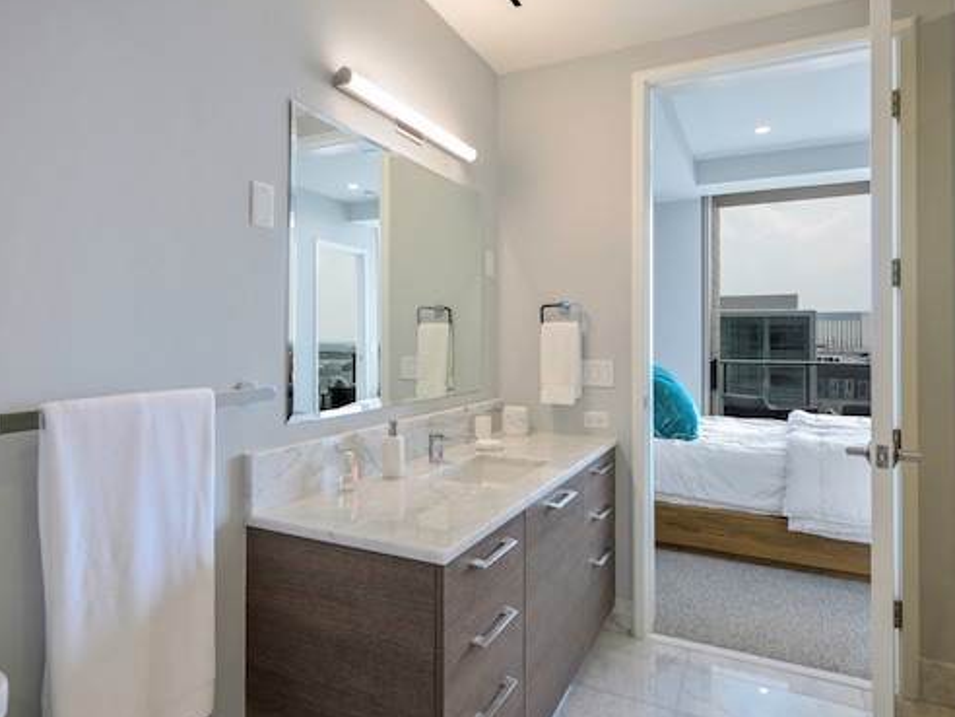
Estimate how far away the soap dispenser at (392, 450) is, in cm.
169.6
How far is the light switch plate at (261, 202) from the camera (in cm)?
139.6
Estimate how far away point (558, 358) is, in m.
2.371
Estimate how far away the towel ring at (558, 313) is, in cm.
246.3
